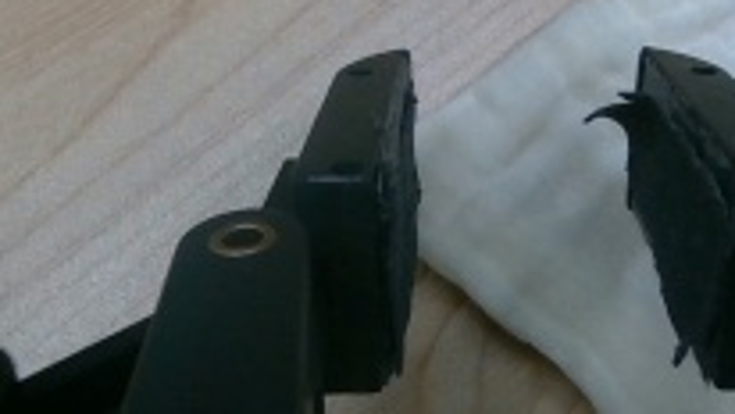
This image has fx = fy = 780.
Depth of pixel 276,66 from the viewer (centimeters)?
12.6
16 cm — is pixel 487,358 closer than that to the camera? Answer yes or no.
Yes
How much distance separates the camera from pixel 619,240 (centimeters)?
11.2
